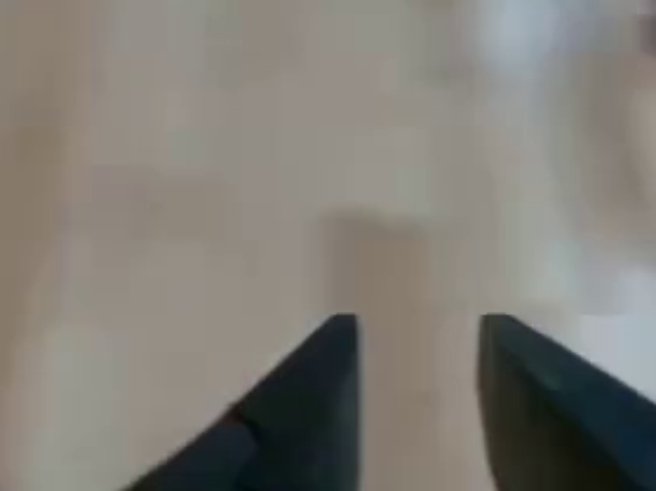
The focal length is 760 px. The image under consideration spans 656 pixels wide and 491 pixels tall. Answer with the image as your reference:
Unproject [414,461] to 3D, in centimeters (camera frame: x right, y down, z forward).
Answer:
(2.8, 6.8, 24.3)

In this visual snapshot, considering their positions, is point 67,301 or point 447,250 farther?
point 447,250

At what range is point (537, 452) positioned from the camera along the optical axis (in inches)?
3.19

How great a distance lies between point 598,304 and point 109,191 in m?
0.194

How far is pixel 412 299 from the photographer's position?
0.269 meters

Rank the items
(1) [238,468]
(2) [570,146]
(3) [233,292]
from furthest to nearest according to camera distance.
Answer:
(2) [570,146] > (3) [233,292] > (1) [238,468]

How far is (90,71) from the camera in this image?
0.254 metres

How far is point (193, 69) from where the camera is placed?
272 millimetres

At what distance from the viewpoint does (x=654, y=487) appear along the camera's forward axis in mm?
60

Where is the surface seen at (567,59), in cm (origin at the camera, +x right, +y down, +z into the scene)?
(11.9, -9.2, 36.9)

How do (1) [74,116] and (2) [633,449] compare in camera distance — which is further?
(1) [74,116]

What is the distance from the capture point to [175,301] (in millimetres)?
233

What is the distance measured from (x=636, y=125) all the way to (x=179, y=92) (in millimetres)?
229

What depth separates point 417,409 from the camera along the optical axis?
252 mm

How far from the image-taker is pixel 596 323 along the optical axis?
301 mm

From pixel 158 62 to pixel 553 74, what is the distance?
191 millimetres

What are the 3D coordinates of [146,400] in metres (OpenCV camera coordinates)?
(-0.051, 0.043, 0.217)

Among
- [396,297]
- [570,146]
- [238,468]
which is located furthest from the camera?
[570,146]

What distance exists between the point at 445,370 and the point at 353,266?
0.156 feet

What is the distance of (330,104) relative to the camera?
29.2 cm

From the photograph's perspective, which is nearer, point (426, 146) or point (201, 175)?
point (201, 175)

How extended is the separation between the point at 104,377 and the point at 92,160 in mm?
69
